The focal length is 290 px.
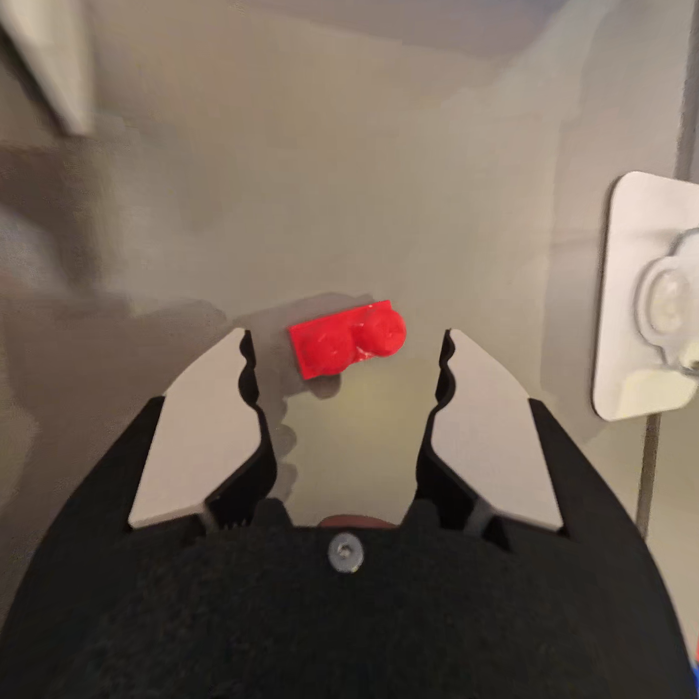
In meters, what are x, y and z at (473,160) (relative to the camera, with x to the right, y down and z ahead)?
(0.088, -0.135, 0.209)

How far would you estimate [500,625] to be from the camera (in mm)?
42

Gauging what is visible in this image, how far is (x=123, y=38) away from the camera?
139 millimetres

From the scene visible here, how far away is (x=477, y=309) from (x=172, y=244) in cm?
20.5

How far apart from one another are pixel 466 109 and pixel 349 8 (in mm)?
93

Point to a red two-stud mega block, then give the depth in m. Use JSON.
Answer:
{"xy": [346, 338], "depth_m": 0.153}

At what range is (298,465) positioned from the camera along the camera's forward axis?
19.2 centimetres

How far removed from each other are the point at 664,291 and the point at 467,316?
0.218m

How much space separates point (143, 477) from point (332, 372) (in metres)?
0.103

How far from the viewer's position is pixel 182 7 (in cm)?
14.5

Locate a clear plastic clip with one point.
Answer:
[654, 299]

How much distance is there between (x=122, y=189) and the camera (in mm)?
145

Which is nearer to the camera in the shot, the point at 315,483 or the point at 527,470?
the point at 527,470

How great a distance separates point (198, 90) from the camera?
0.494 feet

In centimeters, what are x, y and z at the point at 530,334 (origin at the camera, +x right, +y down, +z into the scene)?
(15.1, -1.3, 24.5)

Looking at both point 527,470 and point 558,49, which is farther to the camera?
point 558,49

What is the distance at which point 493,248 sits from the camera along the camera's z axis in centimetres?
22.3

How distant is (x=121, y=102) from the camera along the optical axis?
0.141 meters

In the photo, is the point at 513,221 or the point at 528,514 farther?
the point at 513,221
